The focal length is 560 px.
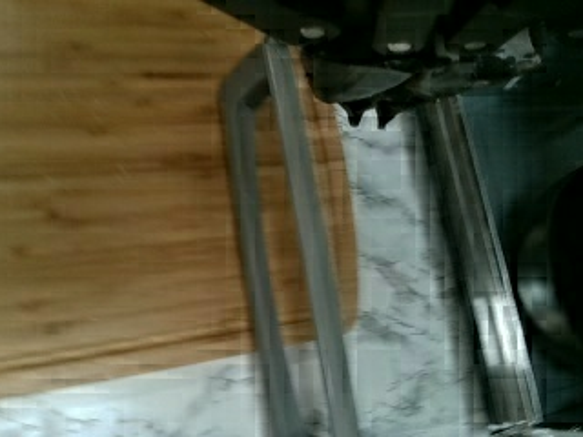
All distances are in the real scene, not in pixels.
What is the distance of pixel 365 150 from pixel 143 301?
229 millimetres

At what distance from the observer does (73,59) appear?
1.293ft

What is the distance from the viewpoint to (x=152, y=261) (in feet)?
1.228

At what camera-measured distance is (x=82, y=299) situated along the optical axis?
351mm

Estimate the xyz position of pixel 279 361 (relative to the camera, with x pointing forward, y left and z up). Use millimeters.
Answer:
(373, 8, -95)

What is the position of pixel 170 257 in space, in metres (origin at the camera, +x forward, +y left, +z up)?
(0.380, 0.082, -0.027)

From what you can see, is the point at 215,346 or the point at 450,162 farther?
the point at 450,162

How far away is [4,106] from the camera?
1.203 feet

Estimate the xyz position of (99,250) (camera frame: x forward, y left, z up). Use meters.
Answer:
(0.363, 0.125, -0.021)

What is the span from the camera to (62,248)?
0.355 metres

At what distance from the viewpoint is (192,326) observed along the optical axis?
1.223 feet

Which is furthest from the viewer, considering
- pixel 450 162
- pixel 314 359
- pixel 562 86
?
pixel 562 86

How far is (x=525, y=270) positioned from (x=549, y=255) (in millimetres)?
31

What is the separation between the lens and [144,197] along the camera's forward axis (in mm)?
384

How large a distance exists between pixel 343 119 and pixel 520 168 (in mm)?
161

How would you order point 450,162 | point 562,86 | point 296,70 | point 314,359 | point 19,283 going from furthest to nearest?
point 562,86 > point 450,162 > point 314,359 > point 296,70 > point 19,283

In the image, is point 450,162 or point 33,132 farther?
point 450,162

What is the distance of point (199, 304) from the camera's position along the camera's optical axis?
379mm

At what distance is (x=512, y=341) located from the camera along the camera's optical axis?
0.437 metres

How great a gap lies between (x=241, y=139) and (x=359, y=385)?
0.672 feet

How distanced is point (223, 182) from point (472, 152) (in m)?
0.205

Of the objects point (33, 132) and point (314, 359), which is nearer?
point (33, 132)

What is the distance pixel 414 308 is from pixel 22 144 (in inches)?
12.54
